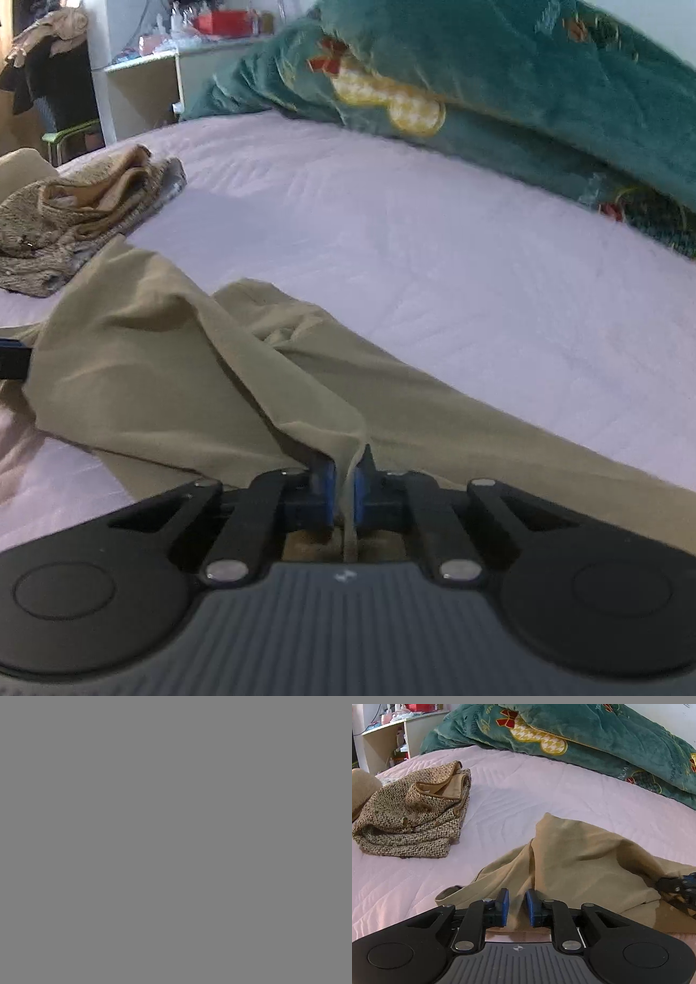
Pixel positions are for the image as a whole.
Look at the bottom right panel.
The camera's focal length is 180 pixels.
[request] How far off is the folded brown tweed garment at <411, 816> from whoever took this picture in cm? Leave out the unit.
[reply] 23.0
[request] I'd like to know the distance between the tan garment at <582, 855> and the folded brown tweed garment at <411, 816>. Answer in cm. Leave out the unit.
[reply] 23.6
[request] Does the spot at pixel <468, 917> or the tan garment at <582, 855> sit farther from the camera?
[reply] tan garment at <582, 855>
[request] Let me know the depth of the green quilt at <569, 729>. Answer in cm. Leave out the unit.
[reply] 50.5
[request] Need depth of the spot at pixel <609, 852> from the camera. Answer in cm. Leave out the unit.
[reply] 18.3
